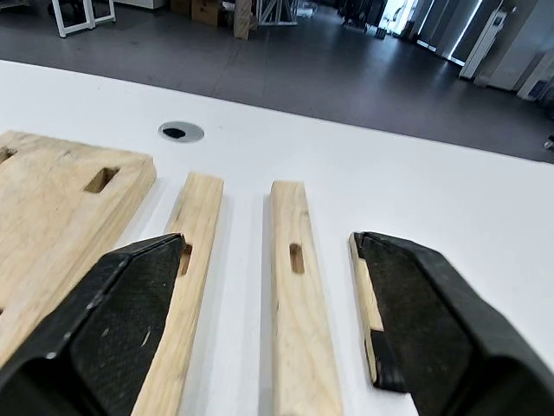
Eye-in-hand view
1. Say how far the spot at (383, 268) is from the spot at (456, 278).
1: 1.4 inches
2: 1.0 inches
2: 1.0 inches
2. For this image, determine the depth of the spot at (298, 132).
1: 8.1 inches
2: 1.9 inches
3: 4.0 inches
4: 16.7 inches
4: 16.7 inches
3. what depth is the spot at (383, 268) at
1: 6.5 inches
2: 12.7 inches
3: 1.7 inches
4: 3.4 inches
4: 3.4 inches
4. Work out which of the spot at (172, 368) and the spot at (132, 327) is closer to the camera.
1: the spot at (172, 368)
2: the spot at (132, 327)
2: the spot at (132, 327)
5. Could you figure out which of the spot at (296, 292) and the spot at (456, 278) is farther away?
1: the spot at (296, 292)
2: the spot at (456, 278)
1: the spot at (296, 292)
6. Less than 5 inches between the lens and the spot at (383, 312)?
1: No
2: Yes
2: Yes
